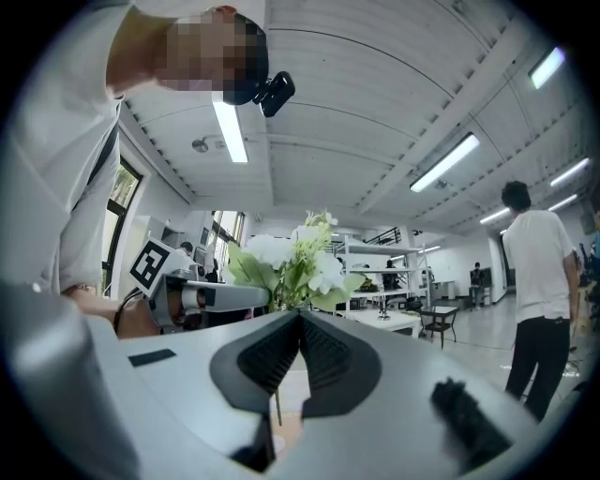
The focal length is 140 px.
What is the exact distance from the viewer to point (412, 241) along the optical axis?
325.0 centimetres

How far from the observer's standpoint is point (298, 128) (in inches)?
58.49

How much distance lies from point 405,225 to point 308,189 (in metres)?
2.835

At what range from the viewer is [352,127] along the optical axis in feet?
4.600

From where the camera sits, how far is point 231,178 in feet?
7.827

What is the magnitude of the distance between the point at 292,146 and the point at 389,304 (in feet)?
11.174

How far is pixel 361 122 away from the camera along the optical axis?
131.2 centimetres

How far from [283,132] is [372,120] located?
3.612 ft

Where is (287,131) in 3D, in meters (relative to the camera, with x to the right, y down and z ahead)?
(-0.166, -1.375, 1.529)

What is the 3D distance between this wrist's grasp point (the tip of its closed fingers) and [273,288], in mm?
80

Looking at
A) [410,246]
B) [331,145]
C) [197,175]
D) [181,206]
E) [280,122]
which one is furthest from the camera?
[410,246]

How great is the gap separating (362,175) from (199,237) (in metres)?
4.082

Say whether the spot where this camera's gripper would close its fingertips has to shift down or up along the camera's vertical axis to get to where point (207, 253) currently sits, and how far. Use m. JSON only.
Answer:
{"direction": "down", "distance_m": 0.263}

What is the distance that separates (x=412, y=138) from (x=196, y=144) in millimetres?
2665

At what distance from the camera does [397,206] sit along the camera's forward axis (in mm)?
3015

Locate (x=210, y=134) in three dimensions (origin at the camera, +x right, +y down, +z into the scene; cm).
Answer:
(-122.5, -144.3, 146.6)

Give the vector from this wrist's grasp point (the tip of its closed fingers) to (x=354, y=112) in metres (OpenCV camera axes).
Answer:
(0.619, -1.488, 1.107)

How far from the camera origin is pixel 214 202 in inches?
113.19

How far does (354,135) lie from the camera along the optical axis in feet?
4.920

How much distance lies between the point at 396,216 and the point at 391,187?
5.587 feet

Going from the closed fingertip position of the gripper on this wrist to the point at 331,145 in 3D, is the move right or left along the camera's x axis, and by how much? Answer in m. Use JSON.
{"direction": "right", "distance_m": 0.430}

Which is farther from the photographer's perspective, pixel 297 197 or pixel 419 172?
pixel 297 197

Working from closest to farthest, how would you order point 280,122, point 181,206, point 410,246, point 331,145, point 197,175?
point 280,122 < point 331,145 < point 197,175 < point 181,206 < point 410,246

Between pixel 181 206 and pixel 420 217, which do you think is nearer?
pixel 181 206

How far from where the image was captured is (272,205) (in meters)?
2.980

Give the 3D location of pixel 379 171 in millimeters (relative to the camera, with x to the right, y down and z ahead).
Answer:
(1312, -1153, 2040)

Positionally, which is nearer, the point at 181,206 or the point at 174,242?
the point at 174,242
